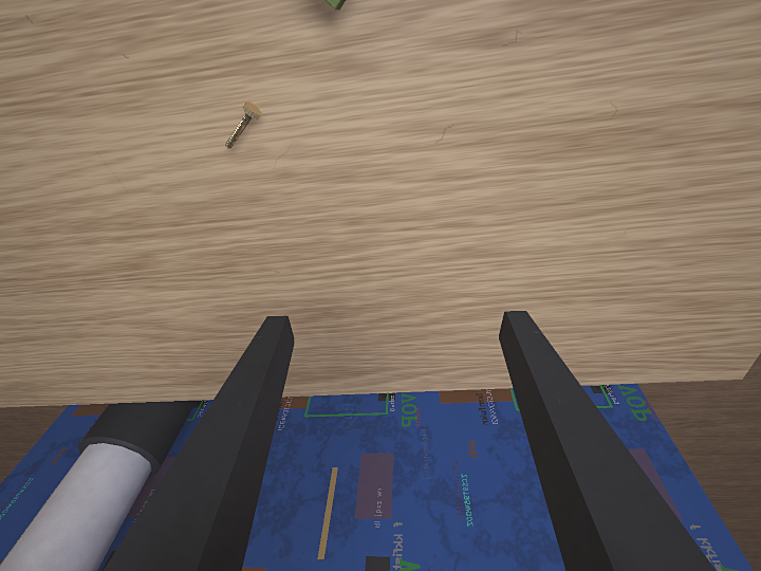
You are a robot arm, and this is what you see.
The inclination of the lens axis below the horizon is 53 degrees.
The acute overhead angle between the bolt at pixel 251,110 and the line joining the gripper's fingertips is 44 degrees.
